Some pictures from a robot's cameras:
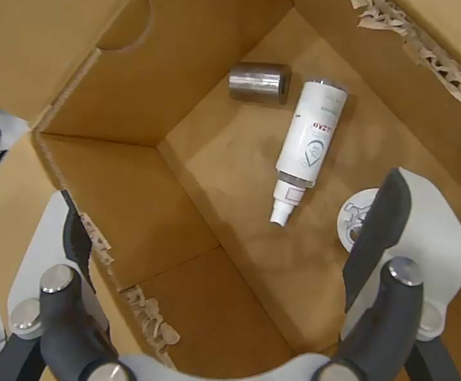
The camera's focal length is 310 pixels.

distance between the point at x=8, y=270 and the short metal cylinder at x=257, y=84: 26.1 centimetres
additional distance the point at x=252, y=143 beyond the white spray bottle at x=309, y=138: 6.4 centimetres
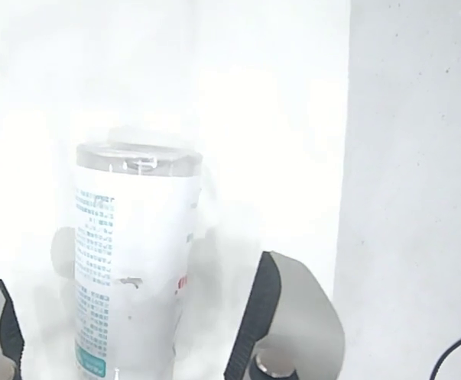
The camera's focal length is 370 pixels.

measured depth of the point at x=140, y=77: 13.0 centimetres
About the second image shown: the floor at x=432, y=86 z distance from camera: 75.1 centimetres
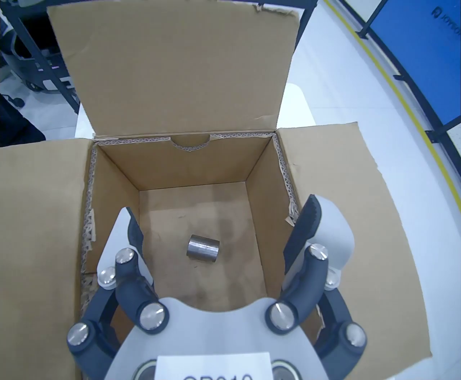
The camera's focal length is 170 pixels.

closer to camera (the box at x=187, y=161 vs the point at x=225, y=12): the point at x=225, y=12
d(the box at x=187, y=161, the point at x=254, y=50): 16.6 centimetres
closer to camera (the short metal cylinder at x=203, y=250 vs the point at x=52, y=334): the point at x=52, y=334
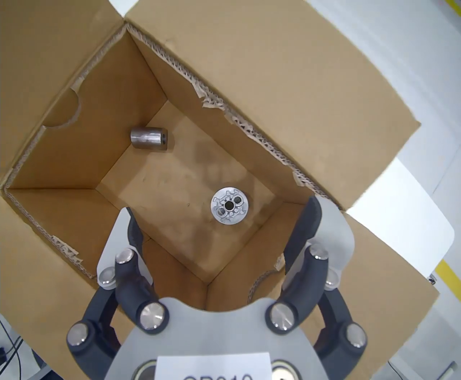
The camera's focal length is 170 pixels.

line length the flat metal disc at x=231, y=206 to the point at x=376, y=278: 20.9 centimetres
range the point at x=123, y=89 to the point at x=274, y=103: 20.0 centimetres
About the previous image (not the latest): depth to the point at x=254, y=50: 15.6 centimetres
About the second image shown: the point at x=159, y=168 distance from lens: 9.8 centimetres
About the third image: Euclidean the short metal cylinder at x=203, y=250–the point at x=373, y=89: 222.9 centimetres
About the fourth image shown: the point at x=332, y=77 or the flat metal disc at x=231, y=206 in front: the point at x=332, y=77
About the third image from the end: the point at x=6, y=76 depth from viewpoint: 12.4 centimetres
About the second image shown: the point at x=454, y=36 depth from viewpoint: 74.2 centimetres
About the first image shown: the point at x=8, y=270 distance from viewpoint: 25.4 centimetres
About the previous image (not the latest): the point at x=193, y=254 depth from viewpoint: 28.9 centimetres
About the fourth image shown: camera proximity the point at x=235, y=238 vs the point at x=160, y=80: the point at x=160, y=80
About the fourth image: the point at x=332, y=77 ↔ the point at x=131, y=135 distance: 29.5 centimetres
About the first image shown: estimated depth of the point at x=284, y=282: 32.4 centimetres
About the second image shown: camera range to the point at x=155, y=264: 10.2 centimetres
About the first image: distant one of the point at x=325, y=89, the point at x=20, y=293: the point at x=325, y=89
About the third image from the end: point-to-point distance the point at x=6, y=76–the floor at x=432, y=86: 76.7 centimetres
